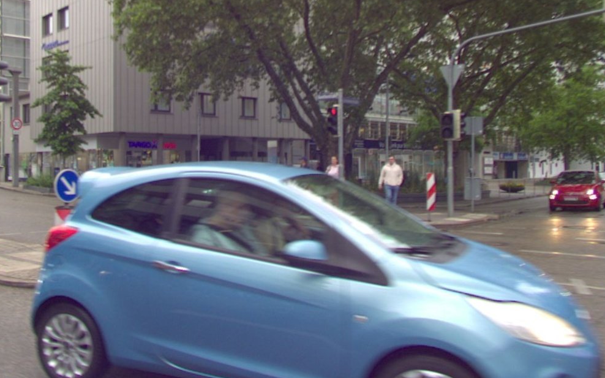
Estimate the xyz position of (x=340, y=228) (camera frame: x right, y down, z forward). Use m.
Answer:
(0.23, 0.24, 4.01)

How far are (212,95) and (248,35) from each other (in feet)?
44.2

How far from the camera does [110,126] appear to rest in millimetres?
36980

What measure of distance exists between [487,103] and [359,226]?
1613 inches

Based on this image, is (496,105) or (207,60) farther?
(496,105)

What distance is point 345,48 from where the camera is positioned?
3313 cm

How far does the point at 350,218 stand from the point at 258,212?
3.37 feet

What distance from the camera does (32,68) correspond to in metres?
44.4

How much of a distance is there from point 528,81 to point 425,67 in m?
6.98

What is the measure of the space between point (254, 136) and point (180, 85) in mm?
12812

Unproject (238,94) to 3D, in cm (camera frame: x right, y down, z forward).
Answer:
(-398, -565, 3735)

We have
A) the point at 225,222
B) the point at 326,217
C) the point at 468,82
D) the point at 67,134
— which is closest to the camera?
the point at 326,217

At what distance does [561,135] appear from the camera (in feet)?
187

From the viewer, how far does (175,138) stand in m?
43.9

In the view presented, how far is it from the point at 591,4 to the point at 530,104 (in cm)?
2370

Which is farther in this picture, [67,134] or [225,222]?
[67,134]

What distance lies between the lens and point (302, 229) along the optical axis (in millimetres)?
4672

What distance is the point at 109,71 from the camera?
36.9 m

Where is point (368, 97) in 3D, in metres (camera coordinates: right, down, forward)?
(3.31, -4.64, 32.59)

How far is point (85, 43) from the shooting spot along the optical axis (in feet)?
128

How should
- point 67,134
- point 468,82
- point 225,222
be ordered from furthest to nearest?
1. point 468,82
2. point 67,134
3. point 225,222

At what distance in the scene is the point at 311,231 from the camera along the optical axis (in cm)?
461

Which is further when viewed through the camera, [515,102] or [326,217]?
[515,102]
